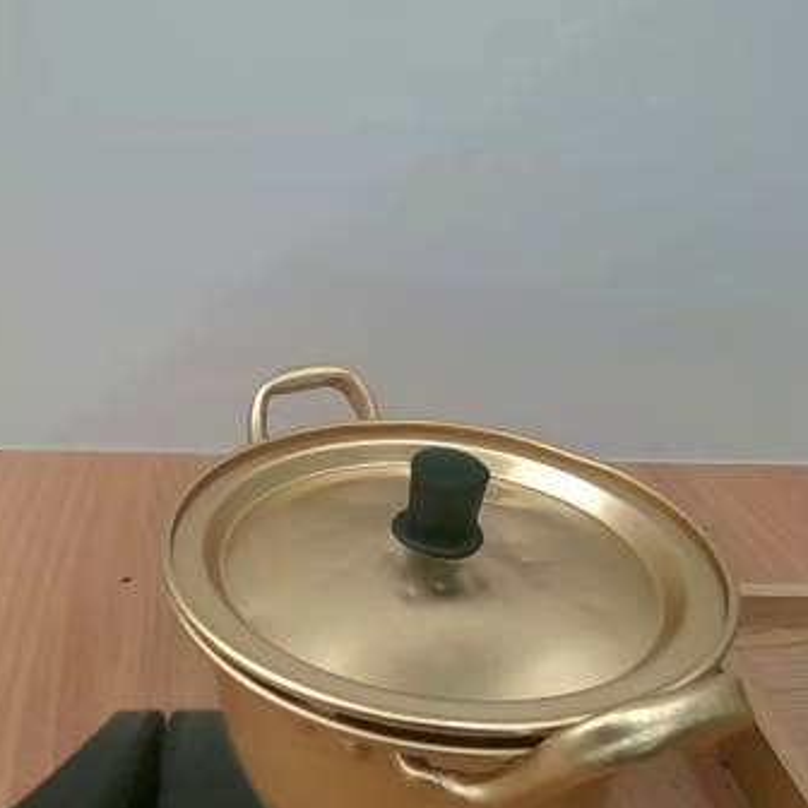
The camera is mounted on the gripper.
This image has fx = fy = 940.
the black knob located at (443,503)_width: 2.1 cm
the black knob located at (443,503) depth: 26.9 cm
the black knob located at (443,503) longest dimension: 3.1 cm
